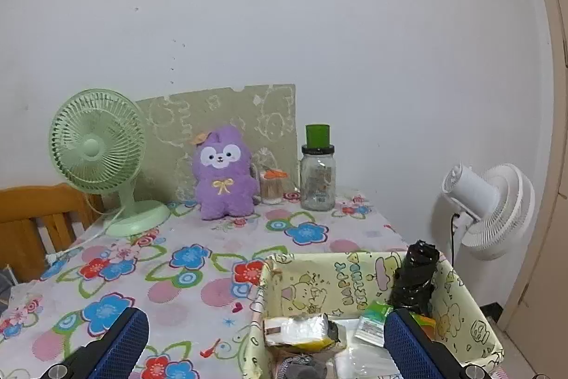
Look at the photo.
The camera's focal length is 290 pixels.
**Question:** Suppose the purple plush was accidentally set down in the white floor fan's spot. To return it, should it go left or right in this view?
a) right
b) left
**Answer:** b

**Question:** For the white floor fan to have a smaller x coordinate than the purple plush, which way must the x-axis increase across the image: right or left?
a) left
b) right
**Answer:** a

